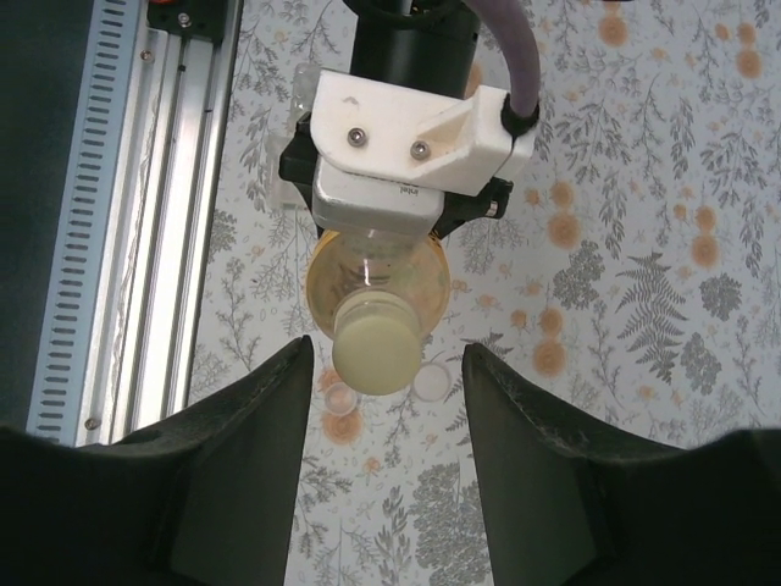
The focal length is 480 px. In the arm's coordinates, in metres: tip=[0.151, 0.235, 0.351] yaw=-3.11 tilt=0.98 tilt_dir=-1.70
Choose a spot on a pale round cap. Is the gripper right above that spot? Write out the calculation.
Pale round cap: at (378, 347)
Going straight down, the gripper lands at: (384, 352)
Error right in the image ~ -0.002 m
Error up in the image ~ 0.002 m
Image right, in the arm's axes = (cos(yaw), sin(yaw)) = (cos(-3.11), sin(-3.11)) = (-1.000, -0.032)
Image up, in the arm's axes = (-sin(yaw), cos(yaw)) = (0.032, -1.000)
Move = error right * image right + error up * image up = -0.002 * (-1.000, -0.032) + 0.002 * (0.032, -1.000) = (0.002, -0.002) m
New position = tip + move = (0.151, 0.235) + (0.002, -0.002) = (0.153, 0.233) m
Distance to move = sqrt(0.002**2 + (-0.002)**2) = 0.003 m
Lined up (within 0.02 m)? 0.003 < 0.02, so yes
